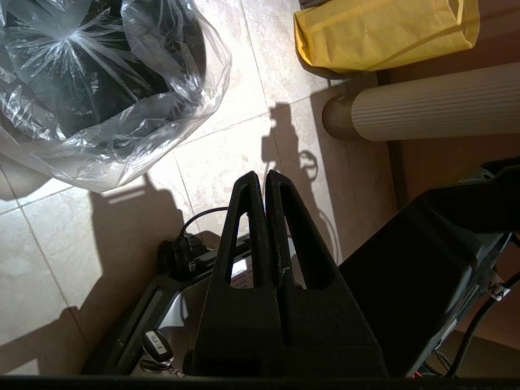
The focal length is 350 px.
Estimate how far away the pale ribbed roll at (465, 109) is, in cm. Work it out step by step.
Physical span ≈ 14.1 cm
Edge pixels: (463, 72), (467, 135)
Apparent span = √((467 - 463)² + (135 - 72)²) = 63 px
Distance = focal length · physical span / apparent span = 350 · 14.1 / 63 = 78.3 cm
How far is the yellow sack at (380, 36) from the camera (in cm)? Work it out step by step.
Physical span ≈ 43.8 cm
Edge pixels: (296, 36), (477, 36)
Apparent span = 477 - 296 = 181 px
Distance = focal length · physical span / apparent span = 350 · 43.8 / 181 = 84.7 cm
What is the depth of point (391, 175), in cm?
133.0
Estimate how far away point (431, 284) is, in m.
0.255
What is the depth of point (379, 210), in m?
1.292
